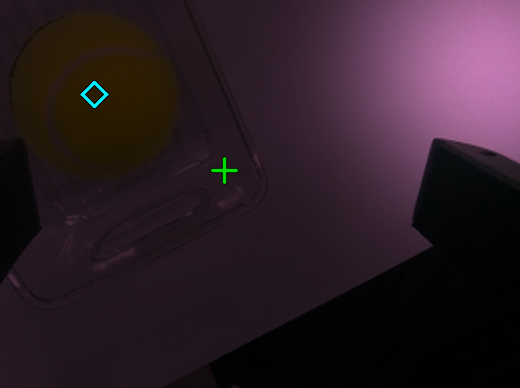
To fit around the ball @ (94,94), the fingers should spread 0.06 metres.
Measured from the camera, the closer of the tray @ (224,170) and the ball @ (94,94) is the ball.
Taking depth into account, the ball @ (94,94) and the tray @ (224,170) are 0.11 metres apart.
